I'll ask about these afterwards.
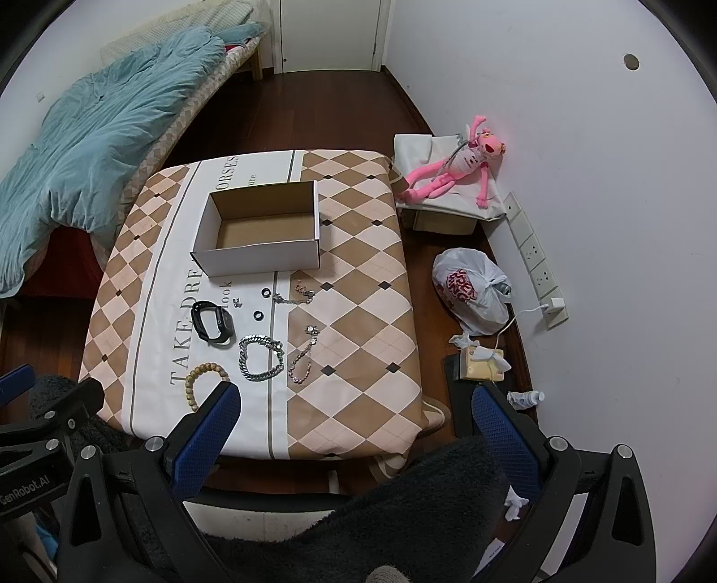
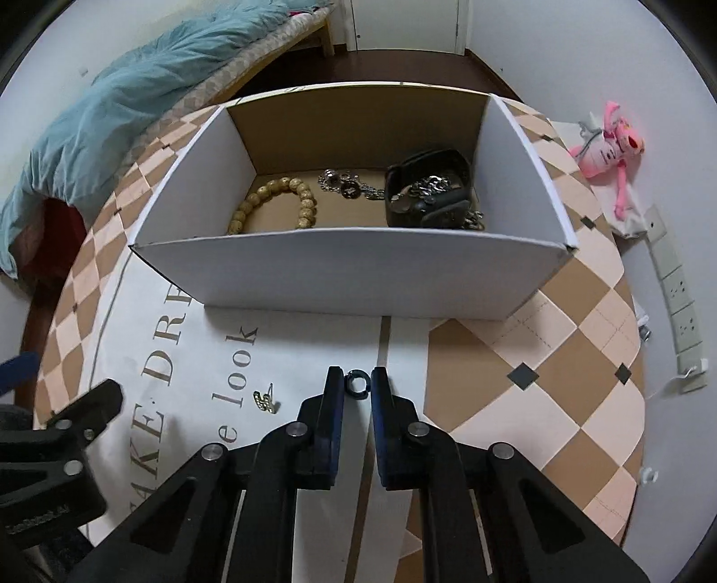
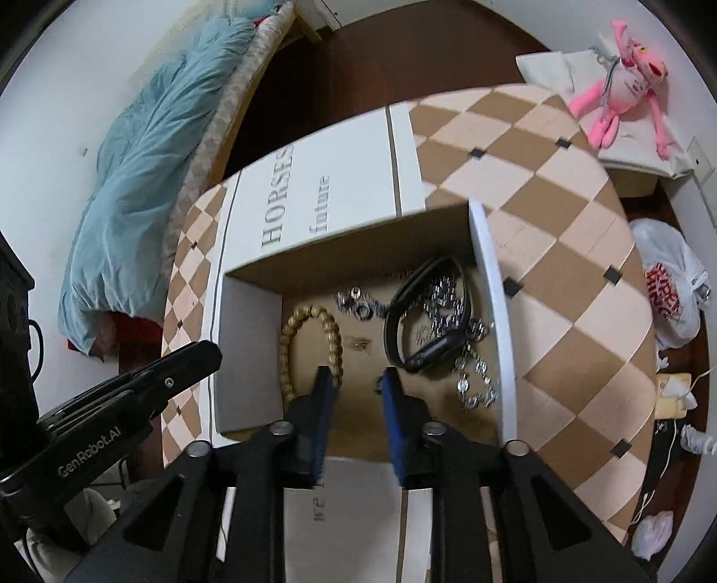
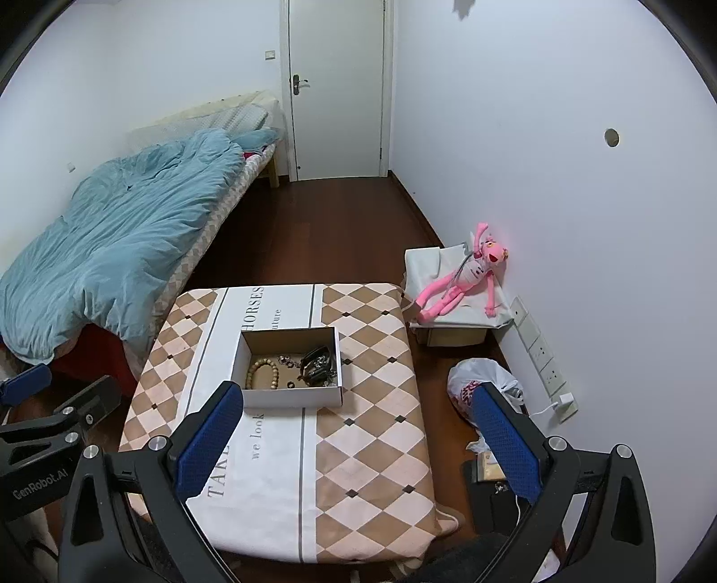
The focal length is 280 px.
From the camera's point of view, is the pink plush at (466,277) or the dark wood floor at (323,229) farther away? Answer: dark wood floor
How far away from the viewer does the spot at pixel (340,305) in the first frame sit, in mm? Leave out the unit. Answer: 388
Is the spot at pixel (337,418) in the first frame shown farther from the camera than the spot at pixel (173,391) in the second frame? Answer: Yes
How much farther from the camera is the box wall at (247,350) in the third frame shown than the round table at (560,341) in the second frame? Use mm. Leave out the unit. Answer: 74
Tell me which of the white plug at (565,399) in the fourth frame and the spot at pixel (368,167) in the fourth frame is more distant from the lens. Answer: spot at pixel (368,167) in the fourth frame
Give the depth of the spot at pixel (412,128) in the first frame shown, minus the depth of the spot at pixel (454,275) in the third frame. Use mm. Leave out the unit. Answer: 1200
